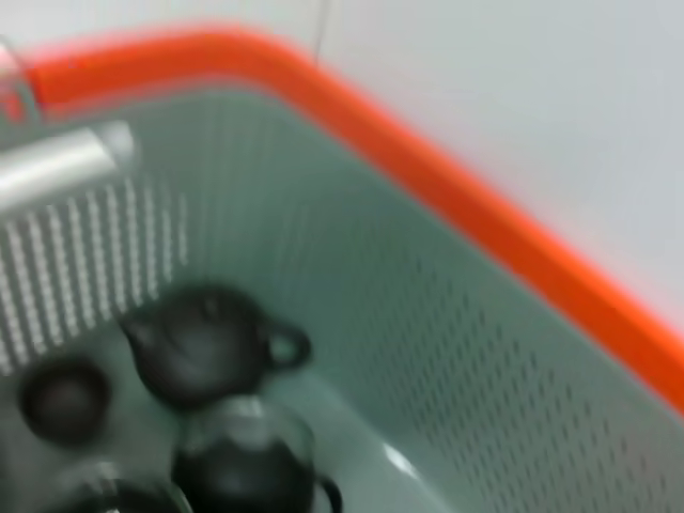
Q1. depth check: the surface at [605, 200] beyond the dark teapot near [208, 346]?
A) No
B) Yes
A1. A) No

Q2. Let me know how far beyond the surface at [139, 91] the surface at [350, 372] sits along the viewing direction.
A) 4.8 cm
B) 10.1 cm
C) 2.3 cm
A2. B) 10.1 cm

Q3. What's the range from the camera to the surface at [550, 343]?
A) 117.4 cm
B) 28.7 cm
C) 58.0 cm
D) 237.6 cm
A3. B) 28.7 cm

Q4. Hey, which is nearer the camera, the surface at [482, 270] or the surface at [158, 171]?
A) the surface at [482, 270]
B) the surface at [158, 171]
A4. A) the surface at [482, 270]

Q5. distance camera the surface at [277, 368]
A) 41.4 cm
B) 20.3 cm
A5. A) 41.4 cm

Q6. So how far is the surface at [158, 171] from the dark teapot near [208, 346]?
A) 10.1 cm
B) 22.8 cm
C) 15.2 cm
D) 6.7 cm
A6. A) 10.1 cm

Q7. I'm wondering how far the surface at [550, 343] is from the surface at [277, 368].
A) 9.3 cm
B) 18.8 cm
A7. B) 18.8 cm

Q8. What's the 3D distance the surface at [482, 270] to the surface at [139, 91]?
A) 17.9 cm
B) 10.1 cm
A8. A) 17.9 cm

